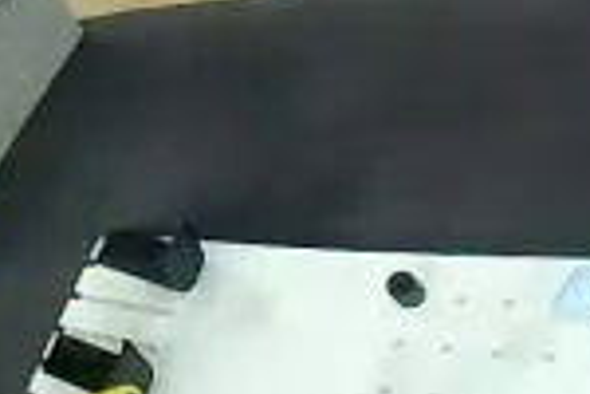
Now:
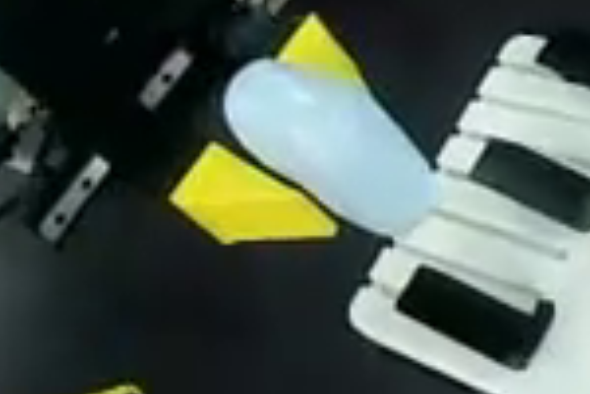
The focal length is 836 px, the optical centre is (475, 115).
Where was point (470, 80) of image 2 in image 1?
[71, 279]
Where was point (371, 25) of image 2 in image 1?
[15, 236]
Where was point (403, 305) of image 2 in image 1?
out of view
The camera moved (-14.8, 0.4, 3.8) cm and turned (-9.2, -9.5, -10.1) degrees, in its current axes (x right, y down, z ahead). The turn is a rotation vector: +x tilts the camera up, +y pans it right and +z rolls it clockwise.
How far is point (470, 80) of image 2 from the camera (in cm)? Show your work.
Match in image 1: (71, 279)
Lens distortion: too large to triangulate
Depth ≈ 40.1 cm
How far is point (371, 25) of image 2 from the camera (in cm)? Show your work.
Match in image 1: (15, 236)
Lens distortion: too large to triangulate
Depth ≈ 45.6 cm
